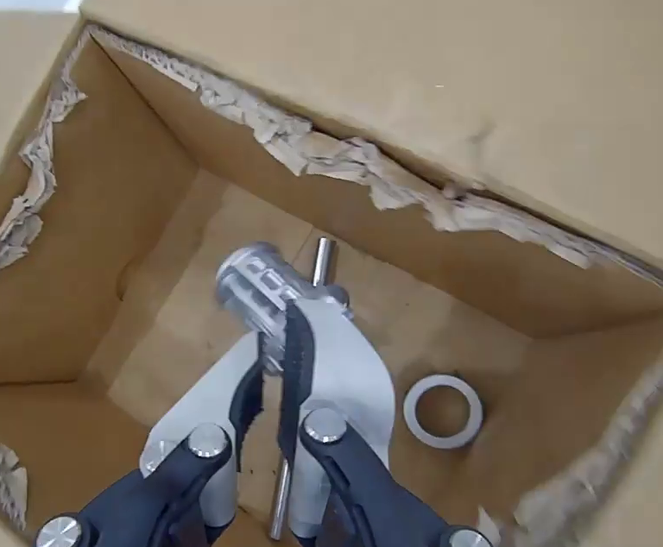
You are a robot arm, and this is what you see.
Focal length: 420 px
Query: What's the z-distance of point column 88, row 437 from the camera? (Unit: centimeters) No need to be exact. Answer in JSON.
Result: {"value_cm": 26}
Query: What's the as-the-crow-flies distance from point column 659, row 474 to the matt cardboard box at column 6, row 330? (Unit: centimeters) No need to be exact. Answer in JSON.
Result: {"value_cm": 34}
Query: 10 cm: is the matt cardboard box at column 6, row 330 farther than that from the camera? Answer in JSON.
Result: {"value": true}
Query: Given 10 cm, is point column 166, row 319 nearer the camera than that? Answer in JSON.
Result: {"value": false}
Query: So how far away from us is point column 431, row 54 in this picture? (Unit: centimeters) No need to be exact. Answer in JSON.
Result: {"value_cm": 18}
